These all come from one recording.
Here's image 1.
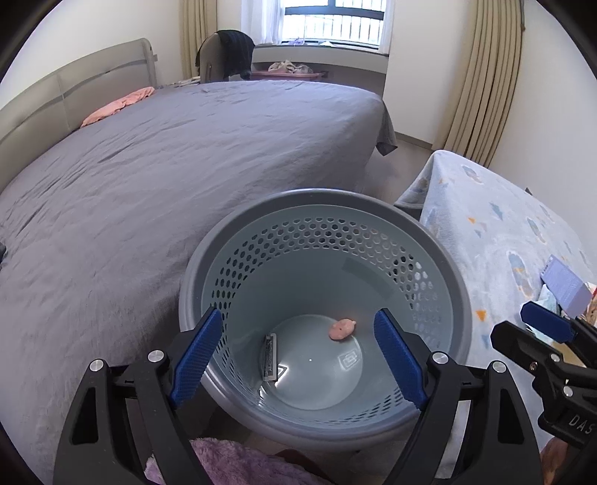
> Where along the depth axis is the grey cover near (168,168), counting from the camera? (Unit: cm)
Depth: 28.4 cm.
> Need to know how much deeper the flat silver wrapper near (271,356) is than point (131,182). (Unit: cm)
10.7 cm behind.
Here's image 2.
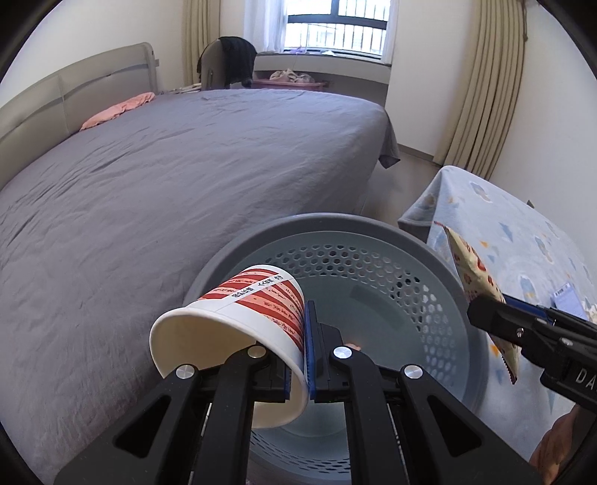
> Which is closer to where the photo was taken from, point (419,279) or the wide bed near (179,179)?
Point (419,279) is the nearer one.
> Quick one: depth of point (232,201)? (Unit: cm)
Roughly 25.2 cm.
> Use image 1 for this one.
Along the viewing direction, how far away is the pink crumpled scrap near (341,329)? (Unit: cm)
It's about 38.3 cm away.
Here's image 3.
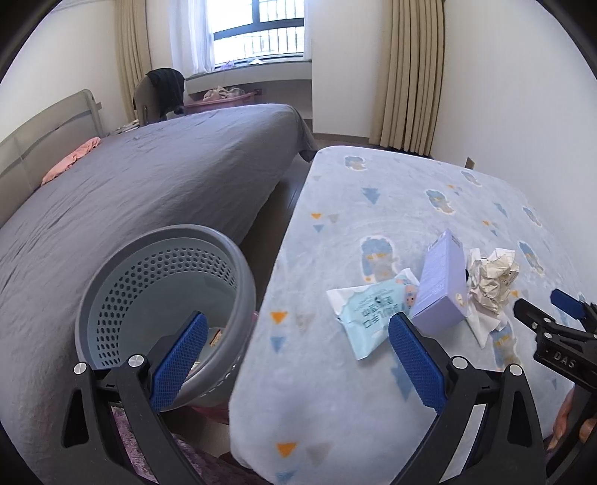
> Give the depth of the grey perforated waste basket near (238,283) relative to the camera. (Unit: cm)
Depth: 23.5 cm.
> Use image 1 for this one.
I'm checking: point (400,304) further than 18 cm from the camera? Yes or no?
yes
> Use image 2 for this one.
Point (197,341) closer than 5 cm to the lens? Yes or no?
no
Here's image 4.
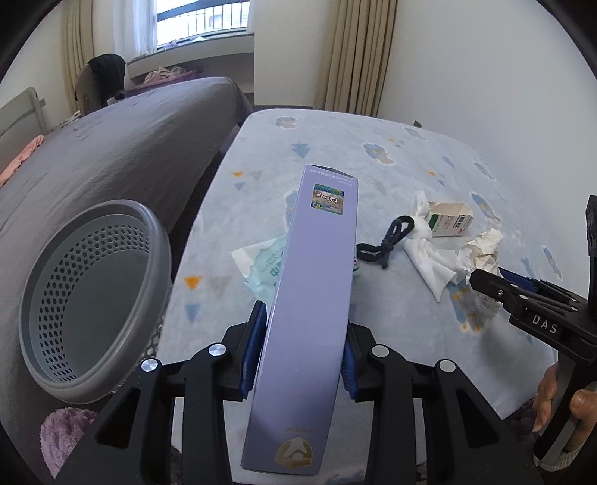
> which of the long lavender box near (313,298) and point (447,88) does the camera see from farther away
Point (447,88) lies farther out.
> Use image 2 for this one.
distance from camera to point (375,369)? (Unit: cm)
The camera is 6.9 cm from point (375,369).
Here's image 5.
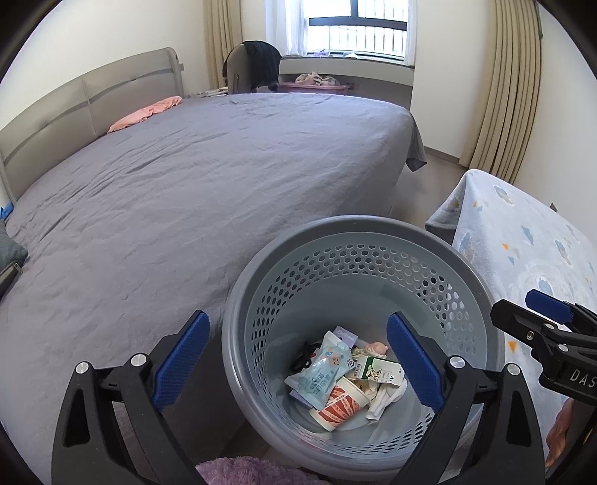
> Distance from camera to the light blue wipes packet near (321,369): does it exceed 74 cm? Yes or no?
no
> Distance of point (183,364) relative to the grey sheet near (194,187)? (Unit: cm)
Around 28.6 cm, point to point.
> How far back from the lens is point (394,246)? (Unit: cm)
About 26.7 cm from the camera.
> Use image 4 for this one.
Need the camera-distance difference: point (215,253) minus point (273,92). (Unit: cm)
Around -140.2 cm, I think.
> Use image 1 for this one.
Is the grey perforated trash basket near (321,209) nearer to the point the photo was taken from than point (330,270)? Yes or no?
yes
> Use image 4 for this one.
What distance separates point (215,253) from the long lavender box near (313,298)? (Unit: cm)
My estimate is 15.3 cm.
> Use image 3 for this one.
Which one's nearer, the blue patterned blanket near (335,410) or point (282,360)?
The blue patterned blanket near (335,410) is closer.
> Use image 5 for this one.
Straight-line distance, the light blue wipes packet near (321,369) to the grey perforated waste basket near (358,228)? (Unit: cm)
~20.6 cm
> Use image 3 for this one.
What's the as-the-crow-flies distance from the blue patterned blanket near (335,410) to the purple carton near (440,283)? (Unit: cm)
14.1 cm
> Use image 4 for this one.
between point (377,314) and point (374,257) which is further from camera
Point (374,257) is the more distant one.
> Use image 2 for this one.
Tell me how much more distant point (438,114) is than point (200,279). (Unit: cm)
I'd say 119.5 cm.
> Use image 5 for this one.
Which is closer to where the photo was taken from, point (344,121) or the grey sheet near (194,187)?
The grey sheet near (194,187) is the nearer one.
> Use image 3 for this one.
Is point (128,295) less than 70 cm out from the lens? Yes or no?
yes
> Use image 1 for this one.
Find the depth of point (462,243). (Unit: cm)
Somewhere near 24.7 cm.
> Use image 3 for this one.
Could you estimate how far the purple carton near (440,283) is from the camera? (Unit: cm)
It's roughly 16.9 cm from the lens.
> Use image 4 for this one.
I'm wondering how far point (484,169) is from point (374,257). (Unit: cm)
53.0 cm or so.
